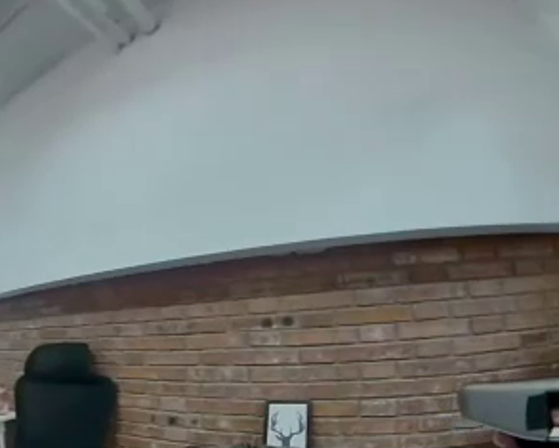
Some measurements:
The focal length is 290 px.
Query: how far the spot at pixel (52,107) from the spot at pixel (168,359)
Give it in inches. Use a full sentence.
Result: Measured point to point, the spot at pixel (52,107) and the spot at pixel (168,359) are 64.4 in apart.
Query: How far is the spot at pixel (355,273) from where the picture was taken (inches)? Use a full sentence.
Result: The estimated depth of the spot at pixel (355,273) from the camera is 35.6 in.
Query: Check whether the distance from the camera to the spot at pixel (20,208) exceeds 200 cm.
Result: no
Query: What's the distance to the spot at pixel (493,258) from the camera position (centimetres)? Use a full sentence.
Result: Measured from the camera, the spot at pixel (493,258) is 83.6 cm away.
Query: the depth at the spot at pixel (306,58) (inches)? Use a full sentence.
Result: The distance between the lens and the spot at pixel (306,58) is 42.5 in.
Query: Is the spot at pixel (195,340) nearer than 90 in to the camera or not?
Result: yes
